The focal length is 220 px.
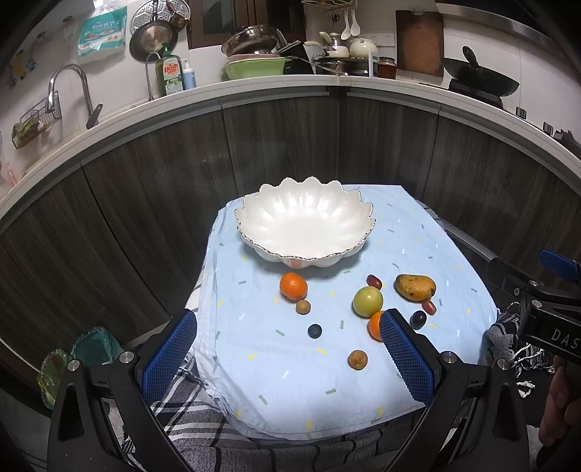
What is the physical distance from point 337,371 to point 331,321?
0.084 meters

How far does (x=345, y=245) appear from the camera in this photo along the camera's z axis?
43.9cm

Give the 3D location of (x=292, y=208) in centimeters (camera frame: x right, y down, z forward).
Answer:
(1.0, -9.4, 54.3)

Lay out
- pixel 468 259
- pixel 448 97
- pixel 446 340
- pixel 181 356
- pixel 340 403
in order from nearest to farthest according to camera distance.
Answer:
pixel 181 356
pixel 340 403
pixel 446 340
pixel 448 97
pixel 468 259

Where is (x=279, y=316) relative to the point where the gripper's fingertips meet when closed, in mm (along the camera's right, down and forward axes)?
(-14, 75, 213)

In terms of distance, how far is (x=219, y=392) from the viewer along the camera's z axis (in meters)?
0.228

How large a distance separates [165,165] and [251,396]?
54.7 centimetres

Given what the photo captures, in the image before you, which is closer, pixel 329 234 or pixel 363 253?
pixel 363 253

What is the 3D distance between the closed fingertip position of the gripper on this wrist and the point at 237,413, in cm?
19.6

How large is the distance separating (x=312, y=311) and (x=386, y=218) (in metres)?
0.323

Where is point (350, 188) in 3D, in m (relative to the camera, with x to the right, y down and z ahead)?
(0.186, -0.173, 0.634)

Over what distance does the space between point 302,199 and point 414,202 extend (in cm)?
32.3

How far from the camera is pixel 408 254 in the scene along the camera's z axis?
42.2 cm

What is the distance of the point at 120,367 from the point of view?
2.17 inches

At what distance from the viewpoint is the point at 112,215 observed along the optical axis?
0.456 metres

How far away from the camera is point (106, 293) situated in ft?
1.752

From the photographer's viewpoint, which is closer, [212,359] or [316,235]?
[212,359]

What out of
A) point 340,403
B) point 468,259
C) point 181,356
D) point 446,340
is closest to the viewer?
point 181,356

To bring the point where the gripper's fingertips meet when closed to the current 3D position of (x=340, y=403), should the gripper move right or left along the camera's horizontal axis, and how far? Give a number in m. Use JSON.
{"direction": "right", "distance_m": 0.069}

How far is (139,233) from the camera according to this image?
0.534 m

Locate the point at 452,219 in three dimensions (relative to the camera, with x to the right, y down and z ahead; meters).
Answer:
(0.501, -0.082, 0.545)

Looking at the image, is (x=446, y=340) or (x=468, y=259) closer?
(x=446, y=340)

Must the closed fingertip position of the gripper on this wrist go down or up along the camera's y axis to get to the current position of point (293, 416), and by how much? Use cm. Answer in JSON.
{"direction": "down", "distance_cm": 18.1}

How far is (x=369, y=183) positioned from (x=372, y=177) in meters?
0.029

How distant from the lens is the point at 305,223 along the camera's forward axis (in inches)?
20.17

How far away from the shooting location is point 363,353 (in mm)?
268

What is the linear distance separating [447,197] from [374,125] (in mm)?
330
